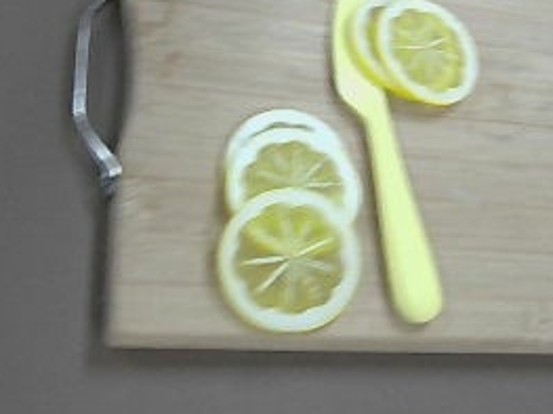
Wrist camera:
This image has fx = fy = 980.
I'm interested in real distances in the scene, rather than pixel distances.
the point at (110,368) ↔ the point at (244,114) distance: 12.1 cm.
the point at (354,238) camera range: 41.7 cm.
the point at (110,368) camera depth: 39.1 cm.
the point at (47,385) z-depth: 38.3 cm.
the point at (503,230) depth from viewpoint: 44.0 cm.
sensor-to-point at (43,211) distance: 40.4 cm.
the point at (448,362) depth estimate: 43.3 cm.
